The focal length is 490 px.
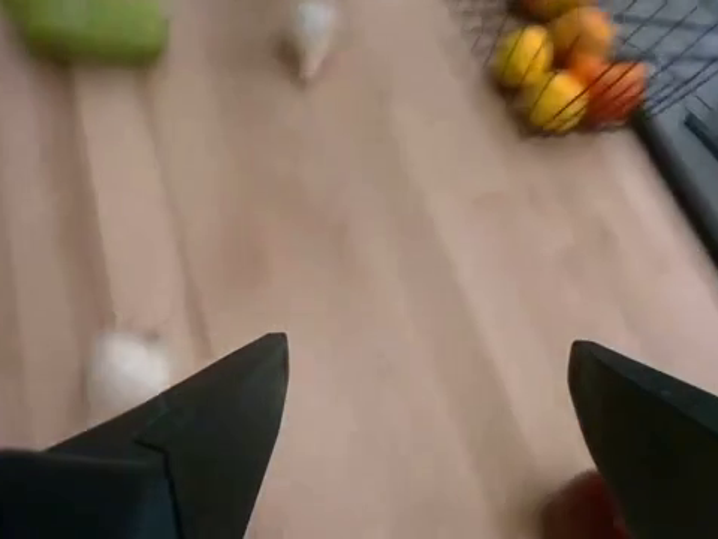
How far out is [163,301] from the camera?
303 mm

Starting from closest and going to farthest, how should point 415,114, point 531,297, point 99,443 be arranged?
1. point 99,443
2. point 531,297
3. point 415,114

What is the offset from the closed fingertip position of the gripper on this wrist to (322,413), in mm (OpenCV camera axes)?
(-40, 70, 192)

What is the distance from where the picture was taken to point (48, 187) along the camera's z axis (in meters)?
0.314

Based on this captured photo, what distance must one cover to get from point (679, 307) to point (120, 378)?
457mm

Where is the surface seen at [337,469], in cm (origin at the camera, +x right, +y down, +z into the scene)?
(-1.3, 11.9, 28.9)

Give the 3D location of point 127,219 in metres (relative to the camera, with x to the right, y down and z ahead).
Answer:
(-0.148, -0.032, 0.320)

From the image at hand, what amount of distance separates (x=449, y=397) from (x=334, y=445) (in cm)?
8.7

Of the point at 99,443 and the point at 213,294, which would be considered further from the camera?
the point at 213,294

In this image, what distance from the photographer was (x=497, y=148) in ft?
1.481

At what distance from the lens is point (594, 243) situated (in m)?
0.435

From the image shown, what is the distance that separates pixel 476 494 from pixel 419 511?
41 millimetres

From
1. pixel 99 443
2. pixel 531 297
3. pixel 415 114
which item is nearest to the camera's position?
pixel 99 443

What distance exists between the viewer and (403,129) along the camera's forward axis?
42.7 centimetres

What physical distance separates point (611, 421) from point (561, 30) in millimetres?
504

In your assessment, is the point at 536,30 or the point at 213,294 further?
the point at 536,30

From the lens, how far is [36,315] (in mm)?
281

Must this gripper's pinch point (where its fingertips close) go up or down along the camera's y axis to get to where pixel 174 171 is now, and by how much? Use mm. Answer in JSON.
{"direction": "up", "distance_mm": 87}

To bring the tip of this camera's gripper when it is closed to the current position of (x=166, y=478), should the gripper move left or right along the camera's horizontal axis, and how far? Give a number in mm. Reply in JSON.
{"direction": "left", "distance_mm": 40}

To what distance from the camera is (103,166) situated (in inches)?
13.04

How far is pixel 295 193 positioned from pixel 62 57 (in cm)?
19.1

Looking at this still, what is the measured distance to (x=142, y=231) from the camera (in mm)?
319

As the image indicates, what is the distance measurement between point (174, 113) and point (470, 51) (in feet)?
1.024

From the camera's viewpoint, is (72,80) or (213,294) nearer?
(213,294)

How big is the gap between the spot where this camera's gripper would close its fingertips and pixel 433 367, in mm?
235

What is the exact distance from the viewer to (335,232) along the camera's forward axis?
1.182 ft

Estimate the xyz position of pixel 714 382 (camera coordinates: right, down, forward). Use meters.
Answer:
(0.313, 0.100, 0.404)
